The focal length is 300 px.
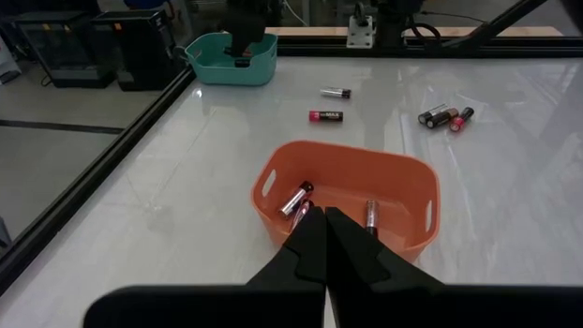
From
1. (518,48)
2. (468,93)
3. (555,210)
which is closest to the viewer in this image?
(555,210)

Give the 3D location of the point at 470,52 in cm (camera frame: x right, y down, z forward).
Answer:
(33.0, -20.7, 55.6)

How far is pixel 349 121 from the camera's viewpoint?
44.0cm

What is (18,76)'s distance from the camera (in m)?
2.80

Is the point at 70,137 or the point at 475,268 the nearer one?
the point at 475,268

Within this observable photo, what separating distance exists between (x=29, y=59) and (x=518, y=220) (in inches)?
161.12

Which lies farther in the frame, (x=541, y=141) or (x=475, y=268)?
(x=541, y=141)

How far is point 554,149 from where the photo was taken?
36.4 cm

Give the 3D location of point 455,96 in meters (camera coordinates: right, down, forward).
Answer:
(0.255, -0.104, 0.468)

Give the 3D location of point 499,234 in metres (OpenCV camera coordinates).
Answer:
(0.197, 0.067, 0.282)

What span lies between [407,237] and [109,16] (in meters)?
2.59

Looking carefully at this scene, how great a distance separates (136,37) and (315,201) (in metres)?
2.35

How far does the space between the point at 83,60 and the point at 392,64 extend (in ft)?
8.82

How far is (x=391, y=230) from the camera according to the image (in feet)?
0.95

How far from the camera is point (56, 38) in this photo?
233.2cm

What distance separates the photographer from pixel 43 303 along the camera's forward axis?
10.35 inches

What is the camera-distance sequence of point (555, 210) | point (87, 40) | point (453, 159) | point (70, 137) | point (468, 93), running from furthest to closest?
point (87, 40)
point (70, 137)
point (468, 93)
point (453, 159)
point (555, 210)

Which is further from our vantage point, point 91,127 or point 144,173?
point 91,127

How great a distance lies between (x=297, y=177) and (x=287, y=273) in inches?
10.67

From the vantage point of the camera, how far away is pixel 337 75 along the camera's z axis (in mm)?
547

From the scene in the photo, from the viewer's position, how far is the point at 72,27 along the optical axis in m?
2.24

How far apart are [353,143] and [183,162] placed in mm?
224

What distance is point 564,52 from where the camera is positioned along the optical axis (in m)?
0.53
